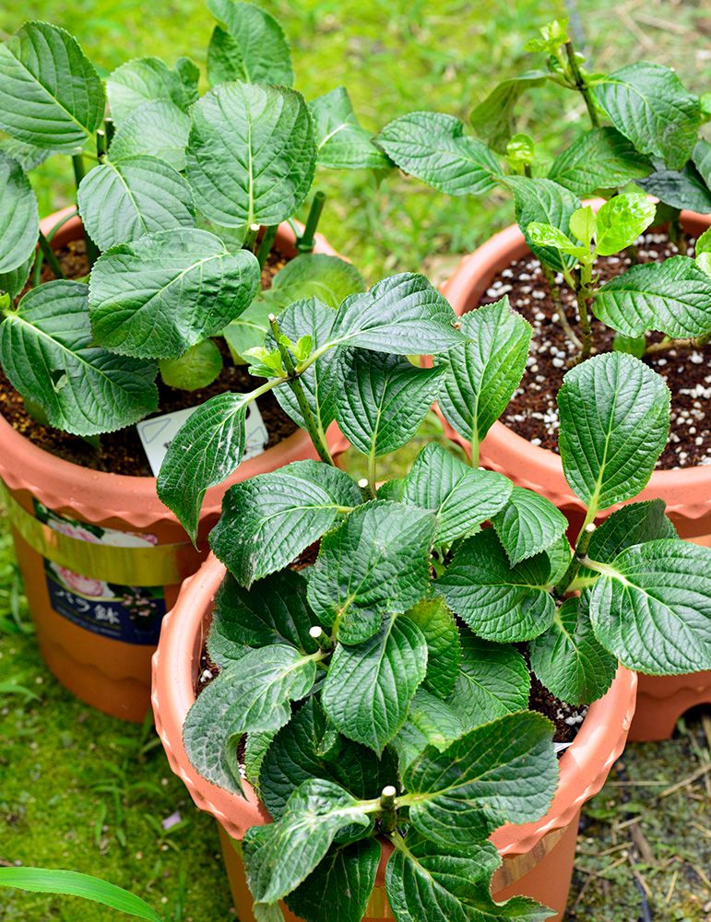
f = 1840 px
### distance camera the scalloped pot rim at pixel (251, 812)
Roughly 106.0 centimetres.

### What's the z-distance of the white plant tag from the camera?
It's about 127.5 centimetres away.

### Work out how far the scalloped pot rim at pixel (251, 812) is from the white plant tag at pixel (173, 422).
It comes to 32.2 centimetres.

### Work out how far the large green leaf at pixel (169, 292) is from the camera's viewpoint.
Estimated at 109.8 centimetres.

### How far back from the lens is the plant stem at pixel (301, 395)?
The depth is 108.6 centimetres.

